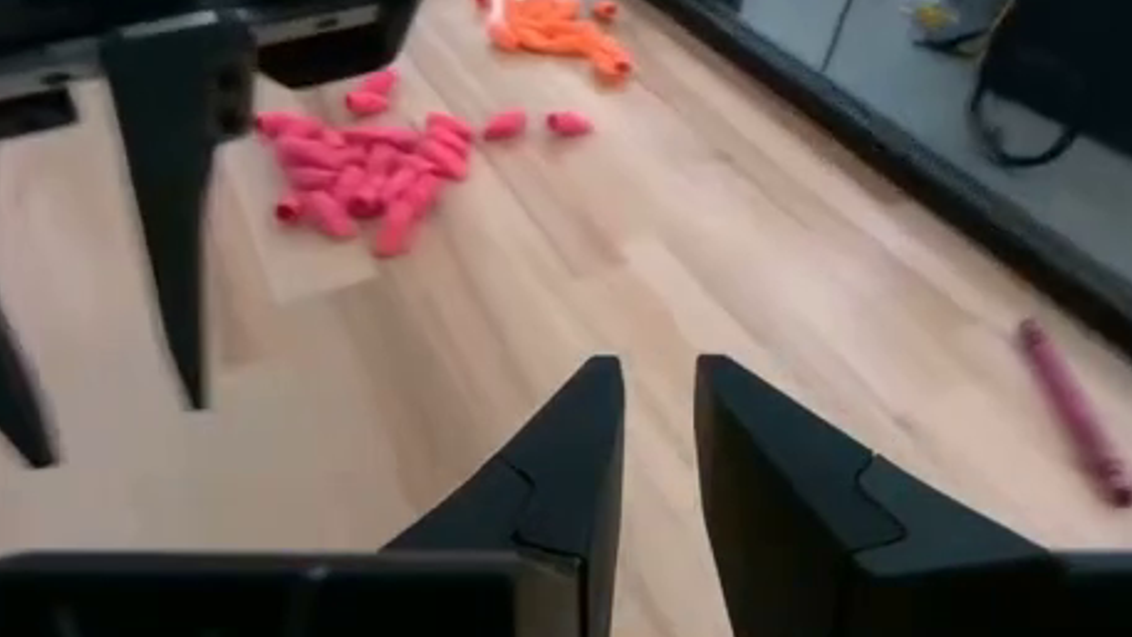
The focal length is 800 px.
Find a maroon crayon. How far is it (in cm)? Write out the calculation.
Pixel: (1073, 410)
Opposite edges: (1021, 322), (1124, 506)
Span in pixels = √((1124 − 1021)² + (506 − 322)²) = 211 px
Physical span ≈ 7.9 cm
Distance from the camera = focal length × physical span / span in pixels = 800 × 7.9 / 211 = 30.0 cm
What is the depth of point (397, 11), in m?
0.20
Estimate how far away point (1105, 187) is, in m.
2.00
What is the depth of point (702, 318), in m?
0.32
